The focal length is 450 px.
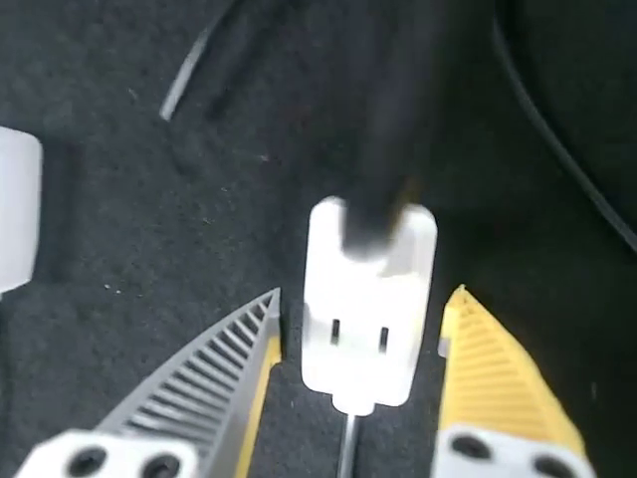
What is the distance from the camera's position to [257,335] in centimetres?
10.8

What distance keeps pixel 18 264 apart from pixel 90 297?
0.94 inches

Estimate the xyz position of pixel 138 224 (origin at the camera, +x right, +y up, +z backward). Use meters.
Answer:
(-0.053, 0.003, -0.143)

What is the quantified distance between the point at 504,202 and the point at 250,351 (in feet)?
0.249

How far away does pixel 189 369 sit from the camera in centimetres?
9.5

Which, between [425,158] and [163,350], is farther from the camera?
[163,350]

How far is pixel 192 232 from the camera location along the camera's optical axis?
0.459 feet

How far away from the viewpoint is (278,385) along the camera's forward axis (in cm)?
14.3

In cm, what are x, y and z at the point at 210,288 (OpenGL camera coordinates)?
(-3.1, -1.7, -14.2)

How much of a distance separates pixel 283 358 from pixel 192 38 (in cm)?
9.6

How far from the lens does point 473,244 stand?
0.124 m

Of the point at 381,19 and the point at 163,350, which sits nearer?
the point at 381,19

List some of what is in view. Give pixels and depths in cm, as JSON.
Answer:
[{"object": "white outlet socket", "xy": [363, 330], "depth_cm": 11.0}]

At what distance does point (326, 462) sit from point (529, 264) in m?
0.086

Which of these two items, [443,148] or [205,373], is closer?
[205,373]

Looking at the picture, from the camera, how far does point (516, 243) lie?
0.399 feet

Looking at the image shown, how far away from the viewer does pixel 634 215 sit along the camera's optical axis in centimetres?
11.5

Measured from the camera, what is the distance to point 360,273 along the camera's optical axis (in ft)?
0.357
